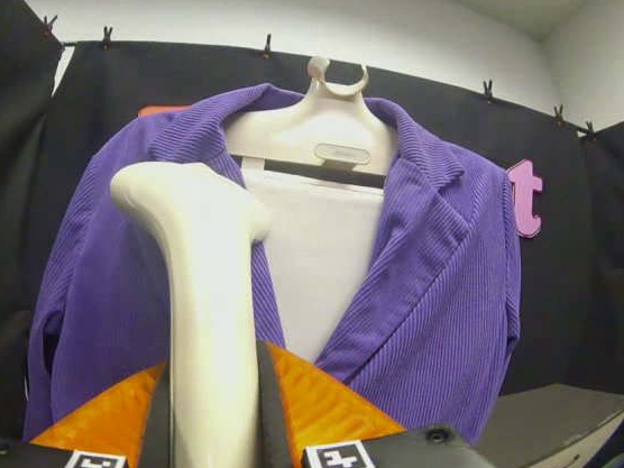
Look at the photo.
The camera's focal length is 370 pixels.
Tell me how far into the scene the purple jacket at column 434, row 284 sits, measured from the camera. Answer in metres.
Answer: 0.279
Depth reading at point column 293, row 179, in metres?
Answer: 0.299
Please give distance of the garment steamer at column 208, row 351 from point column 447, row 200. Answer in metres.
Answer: 0.264
